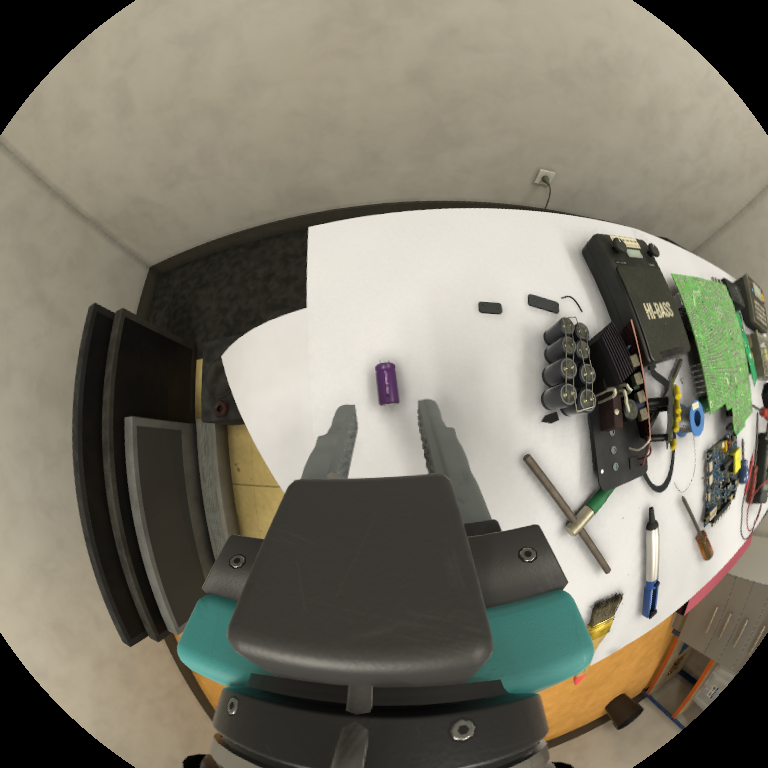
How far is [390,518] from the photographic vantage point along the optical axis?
38 mm

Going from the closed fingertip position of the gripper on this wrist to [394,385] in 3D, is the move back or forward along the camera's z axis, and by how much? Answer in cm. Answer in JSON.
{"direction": "forward", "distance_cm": 6.1}

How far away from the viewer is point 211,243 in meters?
1.129

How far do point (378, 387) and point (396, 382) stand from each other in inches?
0.62

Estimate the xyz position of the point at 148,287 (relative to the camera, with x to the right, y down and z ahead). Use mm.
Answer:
(-1414, -579, 1156)

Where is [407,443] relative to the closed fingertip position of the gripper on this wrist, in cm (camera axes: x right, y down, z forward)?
(1.8, 3.3, 6.6)

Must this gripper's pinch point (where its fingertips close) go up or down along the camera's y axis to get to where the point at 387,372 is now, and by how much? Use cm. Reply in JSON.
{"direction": "up", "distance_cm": 2.8}

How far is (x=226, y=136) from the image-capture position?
0.583 m

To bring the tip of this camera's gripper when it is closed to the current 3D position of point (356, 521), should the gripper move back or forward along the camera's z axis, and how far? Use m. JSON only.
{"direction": "back", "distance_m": 0.129}

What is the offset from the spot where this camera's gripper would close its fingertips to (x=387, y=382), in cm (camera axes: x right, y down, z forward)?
(0.1, -2.0, 5.9)

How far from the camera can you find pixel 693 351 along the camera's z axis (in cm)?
22.3

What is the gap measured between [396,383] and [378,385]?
0.050 ft

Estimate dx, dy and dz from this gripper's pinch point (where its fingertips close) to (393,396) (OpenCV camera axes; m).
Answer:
(0.006, -0.008, 0.057)

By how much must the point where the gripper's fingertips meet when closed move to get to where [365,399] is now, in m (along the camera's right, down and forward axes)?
(-0.018, -0.005, 0.076)

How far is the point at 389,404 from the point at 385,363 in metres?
0.034

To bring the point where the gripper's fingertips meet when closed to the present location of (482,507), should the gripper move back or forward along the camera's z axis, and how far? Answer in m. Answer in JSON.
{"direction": "back", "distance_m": 0.091}

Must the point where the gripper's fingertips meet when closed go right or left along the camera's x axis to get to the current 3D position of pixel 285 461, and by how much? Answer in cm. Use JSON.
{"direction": "left", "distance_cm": 9.3}

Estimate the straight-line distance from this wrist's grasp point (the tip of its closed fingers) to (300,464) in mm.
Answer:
116

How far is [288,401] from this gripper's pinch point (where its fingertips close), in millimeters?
120

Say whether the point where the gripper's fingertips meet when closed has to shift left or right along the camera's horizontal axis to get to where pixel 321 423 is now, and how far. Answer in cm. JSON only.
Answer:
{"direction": "left", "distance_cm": 5.8}
